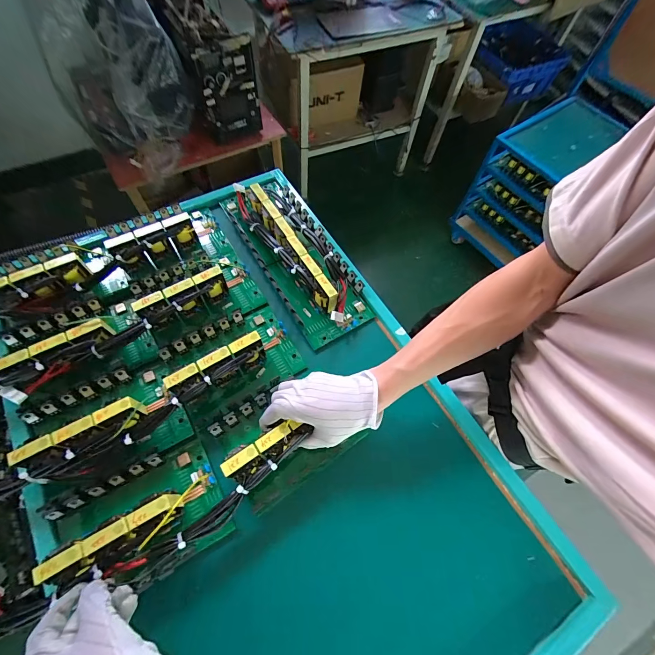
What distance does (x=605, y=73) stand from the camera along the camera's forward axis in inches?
54.00

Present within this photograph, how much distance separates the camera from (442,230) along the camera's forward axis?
1.904 metres

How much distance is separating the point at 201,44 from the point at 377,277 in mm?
1230

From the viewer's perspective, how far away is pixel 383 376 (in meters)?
0.409

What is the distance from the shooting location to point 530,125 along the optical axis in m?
1.464

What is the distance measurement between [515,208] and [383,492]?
1.579 metres

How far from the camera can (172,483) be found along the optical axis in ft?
1.412

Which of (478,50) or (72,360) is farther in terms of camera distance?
(478,50)

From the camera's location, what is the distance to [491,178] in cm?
155.4

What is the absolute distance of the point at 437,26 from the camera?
1469 mm

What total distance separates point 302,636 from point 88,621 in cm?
22.3

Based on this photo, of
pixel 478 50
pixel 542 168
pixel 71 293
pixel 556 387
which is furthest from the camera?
pixel 478 50

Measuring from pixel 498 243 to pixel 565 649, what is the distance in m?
1.690

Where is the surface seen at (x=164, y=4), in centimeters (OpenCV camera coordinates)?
(-52.6, -104.1, 105.1)

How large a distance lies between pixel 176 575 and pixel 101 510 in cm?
13.4

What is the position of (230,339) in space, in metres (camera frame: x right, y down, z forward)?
(-0.155, 0.020, 0.523)

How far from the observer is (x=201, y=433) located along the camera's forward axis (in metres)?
0.450

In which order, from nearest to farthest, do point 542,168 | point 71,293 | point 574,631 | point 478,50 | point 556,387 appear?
point 556,387
point 574,631
point 71,293
point 542,168
point 478,50

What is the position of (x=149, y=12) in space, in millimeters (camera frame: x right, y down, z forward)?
(-529, -933, 966)

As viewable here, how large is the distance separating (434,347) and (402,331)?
0.420 ft

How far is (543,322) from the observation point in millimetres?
390

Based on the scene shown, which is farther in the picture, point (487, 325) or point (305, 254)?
point (305, 254)
